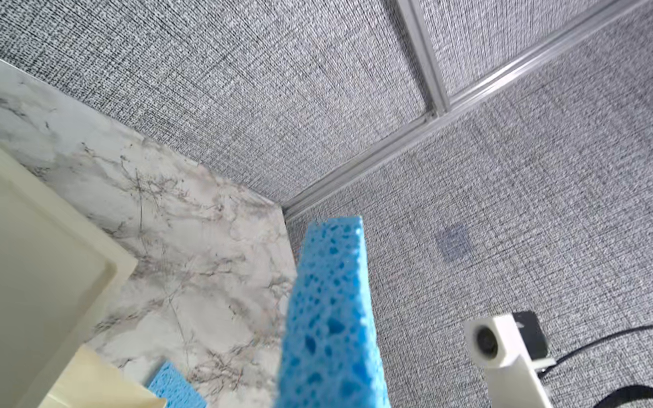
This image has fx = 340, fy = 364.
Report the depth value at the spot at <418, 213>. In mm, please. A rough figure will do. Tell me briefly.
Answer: Roughly 746 mm.
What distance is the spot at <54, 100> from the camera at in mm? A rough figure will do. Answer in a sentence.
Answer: The camera is 443 mm from the spot at <54, 100>.
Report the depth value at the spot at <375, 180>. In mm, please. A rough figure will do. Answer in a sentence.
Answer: The depth is 816 mm.
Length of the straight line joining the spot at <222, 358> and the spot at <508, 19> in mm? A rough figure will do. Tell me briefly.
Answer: Roughly 739 mm.
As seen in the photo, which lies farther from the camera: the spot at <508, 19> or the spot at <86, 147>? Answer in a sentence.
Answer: I'd go with the spot at <508, 19>.
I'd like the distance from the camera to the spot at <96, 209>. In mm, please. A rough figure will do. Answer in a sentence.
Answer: The depth is 426 mm.
